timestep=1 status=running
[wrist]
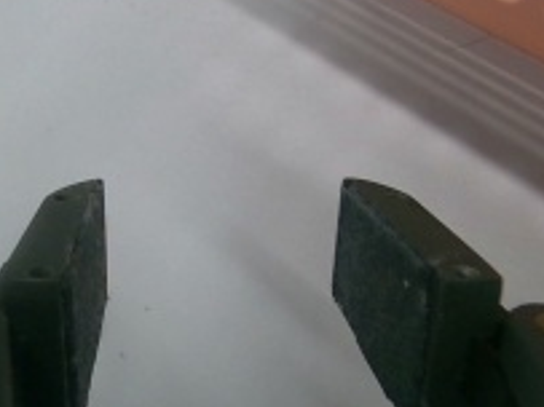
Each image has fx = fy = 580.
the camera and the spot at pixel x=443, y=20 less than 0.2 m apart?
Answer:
yes
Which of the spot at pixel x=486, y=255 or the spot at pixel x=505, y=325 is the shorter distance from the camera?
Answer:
spot at pixel x=505, y=325
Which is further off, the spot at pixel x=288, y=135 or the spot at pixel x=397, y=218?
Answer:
spot at pixel x=288, y=135
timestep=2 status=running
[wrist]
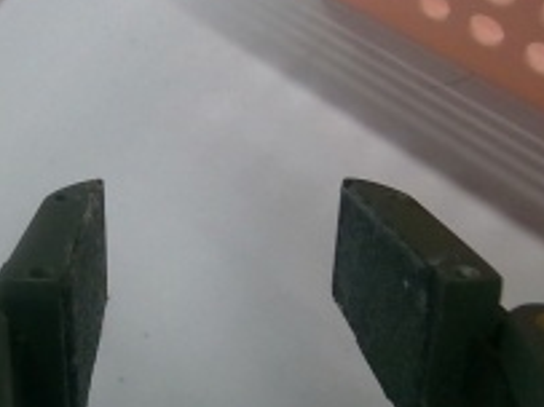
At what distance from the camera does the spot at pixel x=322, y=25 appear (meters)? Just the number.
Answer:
0.190
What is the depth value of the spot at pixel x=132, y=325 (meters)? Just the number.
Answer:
0.159
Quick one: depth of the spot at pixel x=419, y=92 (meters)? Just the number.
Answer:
0.176
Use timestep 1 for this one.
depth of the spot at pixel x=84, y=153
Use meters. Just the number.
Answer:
0.171
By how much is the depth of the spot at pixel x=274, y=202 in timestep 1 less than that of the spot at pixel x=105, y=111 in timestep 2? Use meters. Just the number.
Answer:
0.030
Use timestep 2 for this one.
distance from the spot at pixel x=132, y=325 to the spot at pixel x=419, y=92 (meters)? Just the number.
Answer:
0.105
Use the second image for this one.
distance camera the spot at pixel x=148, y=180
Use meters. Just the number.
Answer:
0.176
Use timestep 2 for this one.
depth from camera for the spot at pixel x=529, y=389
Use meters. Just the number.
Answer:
0.067
